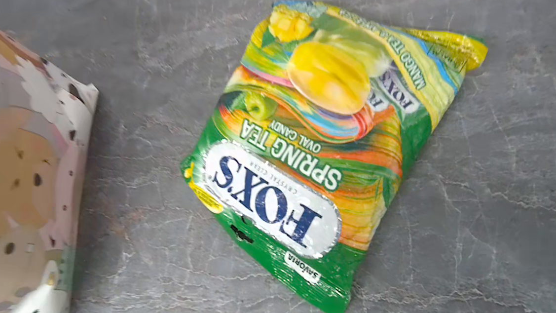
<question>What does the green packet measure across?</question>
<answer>11.9 cm.</answer>
